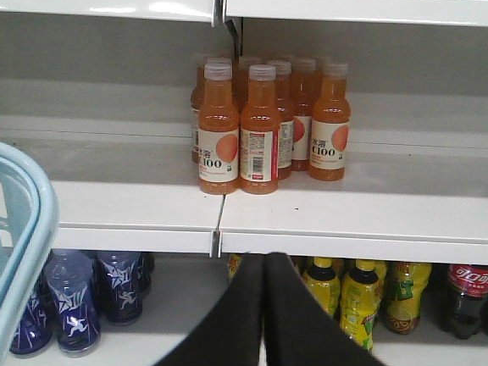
Operator: how far left or right do the fingers have to go to be in line with the light blue basket at (25,218)
In mm, please. Return JSON. Positive means right.
Robot: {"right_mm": -146}
Operator: What's the along-axis gap between the gripper tips and the light blue basket at (25,218)? In mm, please. Return JSON.
Robot: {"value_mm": 139}
